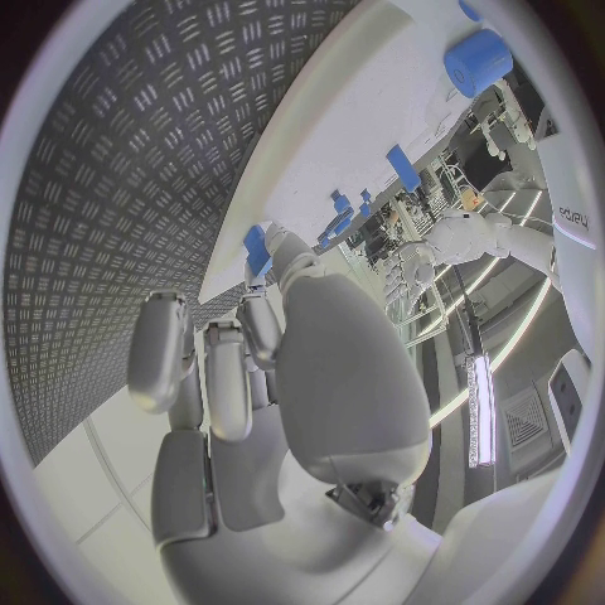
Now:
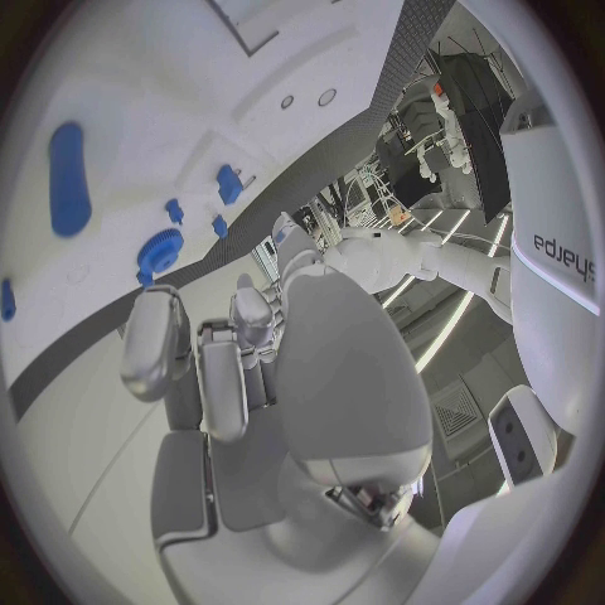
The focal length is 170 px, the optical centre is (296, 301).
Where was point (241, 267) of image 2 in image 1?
[327, 256]
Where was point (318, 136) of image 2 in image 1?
[426, 150]
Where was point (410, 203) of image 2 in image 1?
[482, 185]
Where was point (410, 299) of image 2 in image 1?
[487, 294]
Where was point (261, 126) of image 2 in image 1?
[410, 152]
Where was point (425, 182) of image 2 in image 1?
[494, 160]
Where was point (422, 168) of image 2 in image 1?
[490, 145]
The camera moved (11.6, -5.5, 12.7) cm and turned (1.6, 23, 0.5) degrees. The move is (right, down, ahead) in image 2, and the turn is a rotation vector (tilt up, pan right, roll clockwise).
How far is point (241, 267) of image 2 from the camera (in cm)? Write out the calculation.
Match in image 1: (327, 256)
Lens distortion: too large to triangulate
Depth ≈ 124.2 cm
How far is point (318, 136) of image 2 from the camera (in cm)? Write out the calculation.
Match in image 1: (426, 150)
Lens distortion: too large to triangulate
Depth ≈ 19.1 cm
